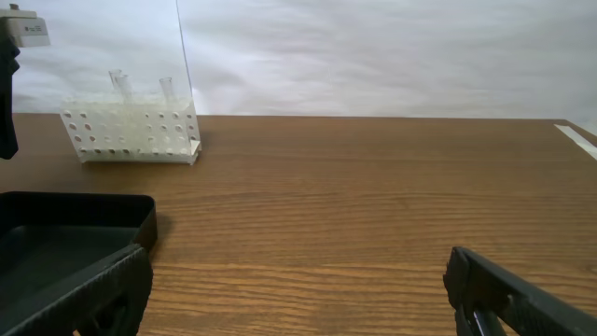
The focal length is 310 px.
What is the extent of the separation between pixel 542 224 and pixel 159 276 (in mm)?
438

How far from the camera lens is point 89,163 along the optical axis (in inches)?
18.23

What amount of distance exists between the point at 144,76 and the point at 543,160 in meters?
0.724

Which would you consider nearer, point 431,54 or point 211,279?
point 211,279

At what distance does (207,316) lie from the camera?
0.259m

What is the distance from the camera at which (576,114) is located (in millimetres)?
627

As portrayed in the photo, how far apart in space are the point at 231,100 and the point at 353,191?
33.3 centimetres

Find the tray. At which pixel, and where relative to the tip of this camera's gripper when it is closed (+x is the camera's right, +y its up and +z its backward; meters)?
(76,224), offset (-0.252, -0.031, -0.243)

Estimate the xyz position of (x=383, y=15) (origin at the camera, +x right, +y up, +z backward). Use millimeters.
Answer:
(147, 270, -525)

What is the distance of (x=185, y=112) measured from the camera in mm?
433

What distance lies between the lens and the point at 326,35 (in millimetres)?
546

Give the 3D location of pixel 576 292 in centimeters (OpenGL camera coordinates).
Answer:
(26.4, -11.5, -28.7)

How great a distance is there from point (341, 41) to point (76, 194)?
0.469 m

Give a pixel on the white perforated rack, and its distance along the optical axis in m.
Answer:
(131, 135), 0.446 m

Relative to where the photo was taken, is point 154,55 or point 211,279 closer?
point 211,279

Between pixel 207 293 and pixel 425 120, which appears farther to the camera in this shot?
pixel 425 120

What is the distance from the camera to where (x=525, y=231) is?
0.355 metres

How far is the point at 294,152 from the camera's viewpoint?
503 mm

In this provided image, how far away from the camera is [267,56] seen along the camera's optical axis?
22.26 inches
